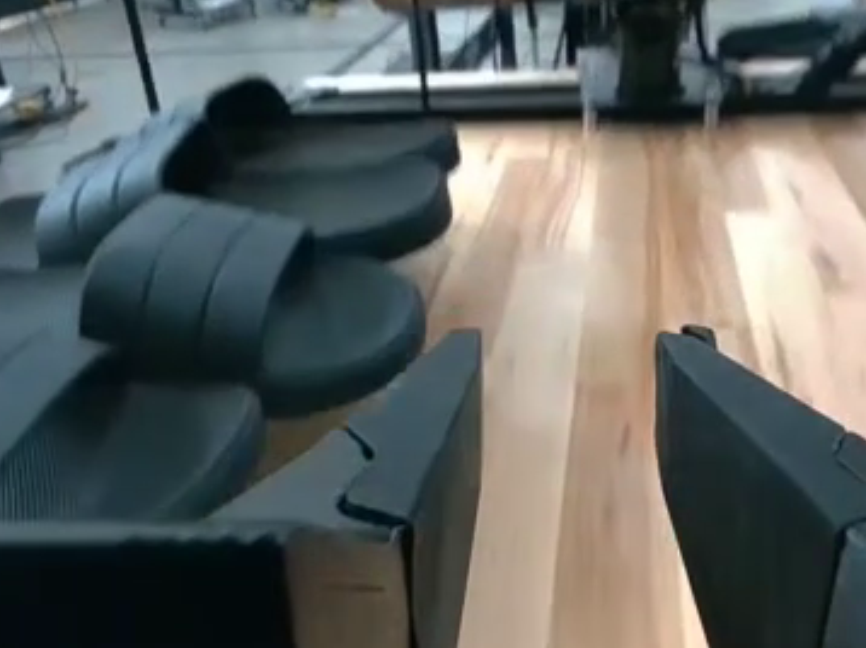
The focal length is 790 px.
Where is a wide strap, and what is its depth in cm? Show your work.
Pixel: (189, 267)
Edge pixels: (92, 264), (268, 308)
Size in pixels = √((268 − 92)² + (308 − 264)²) = 181 px
Actual size ≈ 6.8 cm
Depth = focal length × actual size ÷ size in pixels = 790 × 6.8 ÷ 181 = 29.7 cm
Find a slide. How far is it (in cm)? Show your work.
Pixel: (339, 175)
Edge pixels: (61, 176), (455, 163)
Size in pixels = √((455 − 61)² + (176 − 163)²) = 394 px
Actual size ≈ 21.7 cm
Depth = focal length × actual size ÷ size in pixels = 790 × 21.7 ÷ 394 = 43.5 cm
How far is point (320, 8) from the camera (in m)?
5.848
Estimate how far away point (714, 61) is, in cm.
73.9
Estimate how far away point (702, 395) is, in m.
0.084
